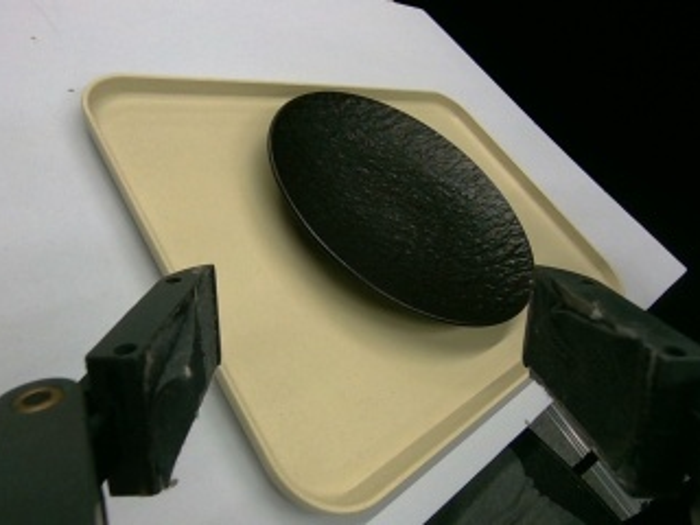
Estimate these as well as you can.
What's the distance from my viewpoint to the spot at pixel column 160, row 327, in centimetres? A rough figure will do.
I'd say 7 cm.
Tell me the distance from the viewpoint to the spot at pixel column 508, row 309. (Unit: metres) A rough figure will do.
Around 0.31 m.
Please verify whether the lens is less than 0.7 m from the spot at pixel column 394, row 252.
yes
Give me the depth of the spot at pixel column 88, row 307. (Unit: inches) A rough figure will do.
Approximately 8 in.
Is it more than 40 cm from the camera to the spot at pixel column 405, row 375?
no
